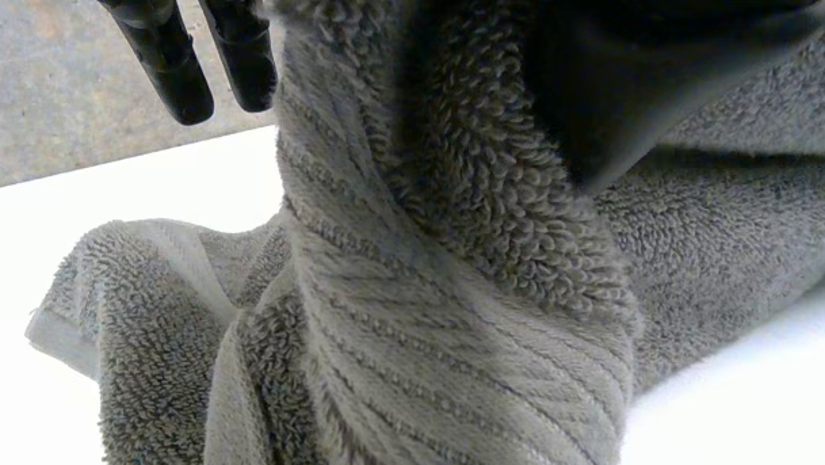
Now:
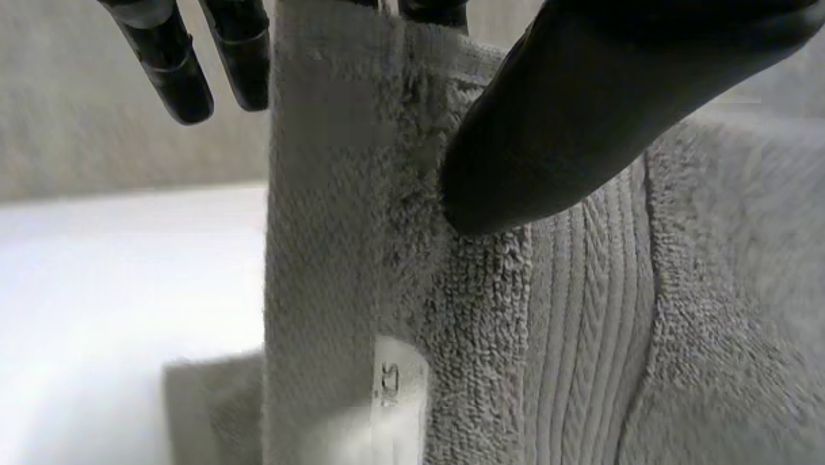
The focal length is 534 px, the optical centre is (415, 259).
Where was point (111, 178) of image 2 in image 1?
[27, 162]
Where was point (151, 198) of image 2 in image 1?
[72, 176]
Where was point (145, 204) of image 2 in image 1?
[66, 182]
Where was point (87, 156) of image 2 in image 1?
out of view
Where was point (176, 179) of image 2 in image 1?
[101, 153]
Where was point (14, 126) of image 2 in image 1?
out of view
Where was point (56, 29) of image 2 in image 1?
out of view
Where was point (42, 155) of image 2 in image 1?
out of view
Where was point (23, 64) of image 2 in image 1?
out of view
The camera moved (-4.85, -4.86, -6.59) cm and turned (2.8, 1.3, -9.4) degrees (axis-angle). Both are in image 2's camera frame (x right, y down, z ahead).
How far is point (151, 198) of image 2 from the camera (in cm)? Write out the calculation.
Same point in image 1: (72, 176)
Lens distortion: small
Without the rotation = (72, 176) rotated by (-2.8, -1.3, 9.4) degrees = (74, 145)
Disparity in x = 74 - 151 = -77 px
Pixels from centre = 74 - 415 = -341 px
Depth = (focal length · move right - pixels from centre · move ahead) / disparity = (534 · (-4.85) - (-341) · (-6.59)) / (-77) = (-2589.9 - 2247.19) / (-77) = -4837.09 / (-77) = 62.8 cm
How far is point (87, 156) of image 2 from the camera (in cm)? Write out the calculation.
Same point in image 1: out of view, so can't triangulate
Depth by eye ≈ 61.0 cm
